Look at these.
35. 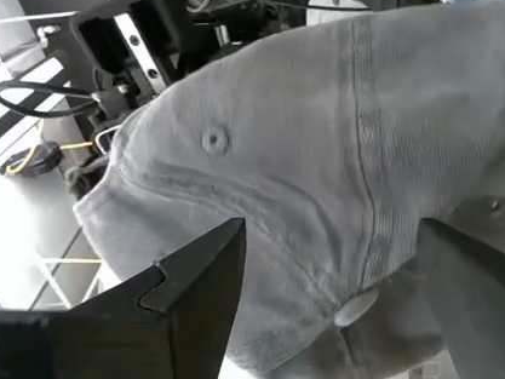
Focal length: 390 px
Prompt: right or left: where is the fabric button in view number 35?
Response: right

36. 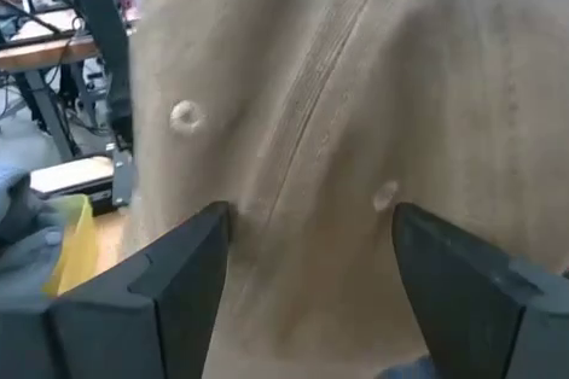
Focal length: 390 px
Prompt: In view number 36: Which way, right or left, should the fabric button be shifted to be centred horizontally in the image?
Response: right

